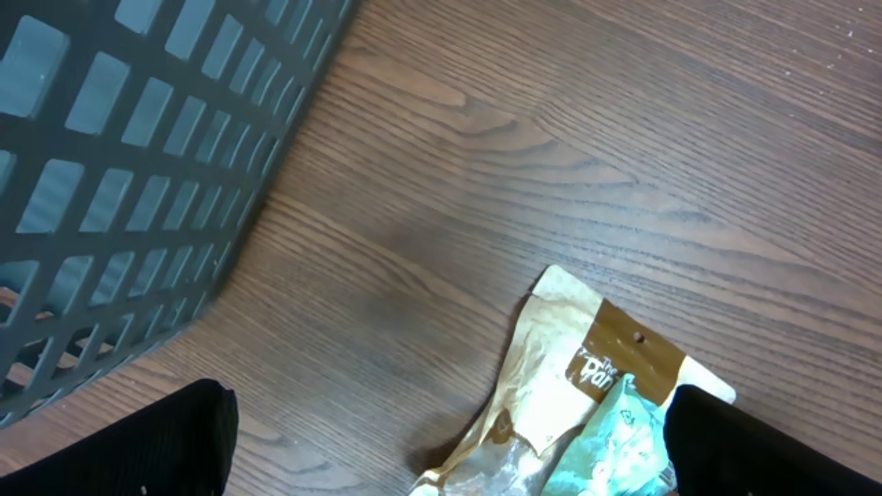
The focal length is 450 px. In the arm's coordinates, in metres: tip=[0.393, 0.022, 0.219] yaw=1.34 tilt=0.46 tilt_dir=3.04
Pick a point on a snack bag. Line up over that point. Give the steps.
Snack bag: pixel (580, 345)
Where the gripper would land: (462, 297)
Error right in the picture ≈ 0.083 m
Error up in the picture ≈ -0.032 m
Picture right, in the arm's axes = (cos(yaw), sin(yaw)) = (cos(1.34), sin(1.34)) = (0.229, 0.973)
Picture up, in the arm's axes = (-sin(yaw), cos(yaw)) = (-0.973, 0.229)
Move = error right * picture right + error up * picture up = 0.083 * (0.229, 0.973) + (-0.032) * (-0.973, 0.229) = (0.050, 0.073) m
New position = tip + move = (0.393, 0.022) + (0.050, 0.073) = (0.443, 0.095) m
Length of the move = sqrt(0.050^2 + 0.073^2) = 0.088 m
Lined up before the move (within 0.02 m)? 0.088 >= 0.02, so no
